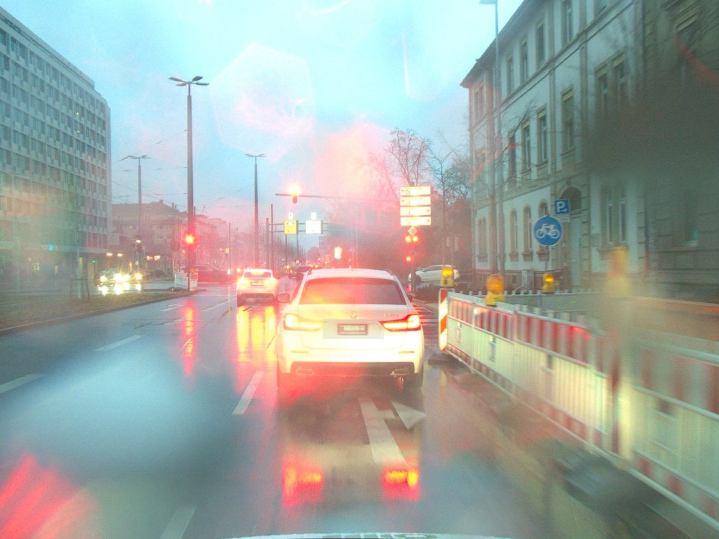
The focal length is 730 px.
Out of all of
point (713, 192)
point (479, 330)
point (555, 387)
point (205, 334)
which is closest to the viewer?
point (555, 387)

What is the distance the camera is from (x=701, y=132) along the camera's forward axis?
59.2ft

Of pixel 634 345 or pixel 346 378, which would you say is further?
pixel 346 378

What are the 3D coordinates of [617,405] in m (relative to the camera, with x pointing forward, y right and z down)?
(5.24, 1.84, 0.93)

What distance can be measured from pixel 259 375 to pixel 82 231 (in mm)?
25528

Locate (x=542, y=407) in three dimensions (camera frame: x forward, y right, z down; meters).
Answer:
(6.98, 1.75, 1.26)

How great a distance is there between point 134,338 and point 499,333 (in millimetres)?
9282

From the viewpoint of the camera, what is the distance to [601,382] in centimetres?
543

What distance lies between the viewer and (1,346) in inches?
524

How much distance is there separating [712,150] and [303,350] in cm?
1398

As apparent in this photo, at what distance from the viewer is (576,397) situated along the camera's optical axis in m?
5.70

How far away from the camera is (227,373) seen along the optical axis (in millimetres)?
7701

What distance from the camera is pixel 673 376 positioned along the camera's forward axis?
4.56 metres

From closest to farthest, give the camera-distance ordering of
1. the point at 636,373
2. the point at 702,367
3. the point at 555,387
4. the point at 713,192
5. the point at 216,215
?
the point at 702,367 < the point at 636,373 < the point at 555,387 < the point at 713,192 < the point at 216,215

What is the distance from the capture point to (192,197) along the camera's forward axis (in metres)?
44.0

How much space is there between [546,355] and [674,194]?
14.7 m

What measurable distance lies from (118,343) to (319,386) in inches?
296

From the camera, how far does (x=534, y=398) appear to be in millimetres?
7288

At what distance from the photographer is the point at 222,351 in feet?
25.2

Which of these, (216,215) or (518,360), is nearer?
(518,360)

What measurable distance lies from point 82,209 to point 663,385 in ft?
97.6

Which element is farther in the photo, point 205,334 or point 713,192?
point 713,192

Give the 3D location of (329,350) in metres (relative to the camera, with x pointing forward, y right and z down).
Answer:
(7.95, -0.33, 0.84)
